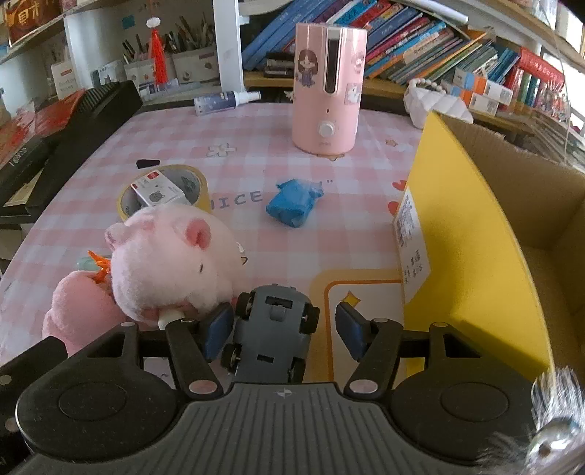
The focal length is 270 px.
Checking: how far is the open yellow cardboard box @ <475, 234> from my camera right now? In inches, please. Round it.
Roughly 4 in.

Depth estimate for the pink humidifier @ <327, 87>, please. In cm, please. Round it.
Its depth is about 26 cm.

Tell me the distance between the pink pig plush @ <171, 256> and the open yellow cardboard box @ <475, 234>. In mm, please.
Roughly 145 mm.

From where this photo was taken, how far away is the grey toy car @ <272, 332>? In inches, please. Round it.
Depth: 5 in.

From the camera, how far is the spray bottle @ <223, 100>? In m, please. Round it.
Approximately 0.42 m.

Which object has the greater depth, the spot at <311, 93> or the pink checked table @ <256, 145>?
The pink checked table @ <256, 145>.

